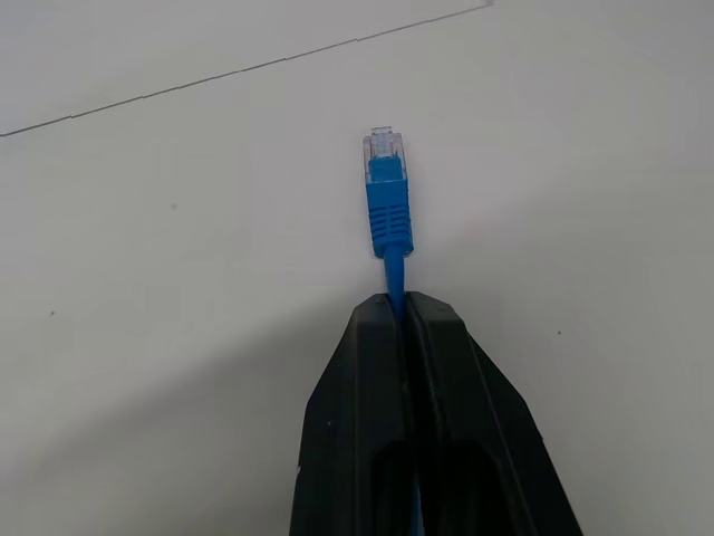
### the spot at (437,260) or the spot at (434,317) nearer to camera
The spot at (434,317).

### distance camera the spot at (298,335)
About 0.099m.

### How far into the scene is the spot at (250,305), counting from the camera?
About 0.102m.

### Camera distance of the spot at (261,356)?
About 0.096m.

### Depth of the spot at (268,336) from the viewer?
About 0.099m.

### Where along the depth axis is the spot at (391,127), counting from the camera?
About 0.126m.

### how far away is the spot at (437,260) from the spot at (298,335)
About 0.038m.

